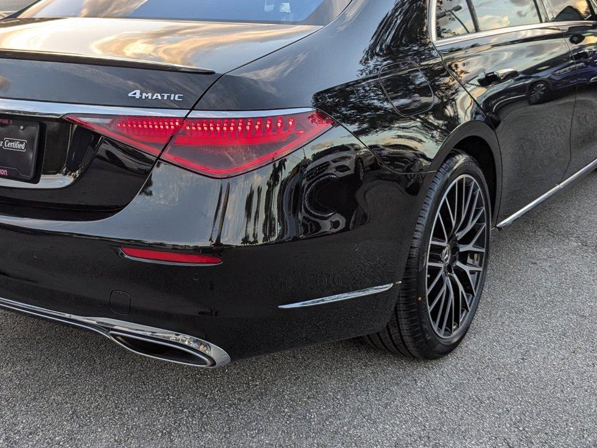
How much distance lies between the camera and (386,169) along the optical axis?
102 inches

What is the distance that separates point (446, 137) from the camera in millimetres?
2907

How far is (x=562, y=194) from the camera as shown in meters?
5.42

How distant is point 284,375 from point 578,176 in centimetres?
243

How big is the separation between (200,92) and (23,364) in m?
1.47

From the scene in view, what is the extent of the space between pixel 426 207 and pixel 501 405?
749mm

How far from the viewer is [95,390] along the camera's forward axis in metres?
2.92

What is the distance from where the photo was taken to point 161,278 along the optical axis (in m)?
2.29

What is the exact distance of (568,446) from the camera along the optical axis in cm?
266

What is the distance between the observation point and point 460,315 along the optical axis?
128 inches

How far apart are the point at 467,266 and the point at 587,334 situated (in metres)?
0.63

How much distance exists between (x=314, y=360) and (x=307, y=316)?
72 centimetres

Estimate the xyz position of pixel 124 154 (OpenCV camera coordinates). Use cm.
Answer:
(-50, -20, 227)

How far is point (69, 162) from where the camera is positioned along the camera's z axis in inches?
92.9

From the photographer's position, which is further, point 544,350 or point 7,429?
point 544,350

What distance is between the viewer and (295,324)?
8.19 ft

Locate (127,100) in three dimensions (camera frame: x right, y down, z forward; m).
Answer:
(-0.49, -0.35, 2.28)

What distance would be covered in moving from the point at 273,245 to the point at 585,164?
9.67 feet

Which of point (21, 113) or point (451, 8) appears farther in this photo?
point (451, 8)

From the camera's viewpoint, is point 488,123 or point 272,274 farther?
point 488,123

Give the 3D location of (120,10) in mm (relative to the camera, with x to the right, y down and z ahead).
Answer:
(-702, -844, 3115)
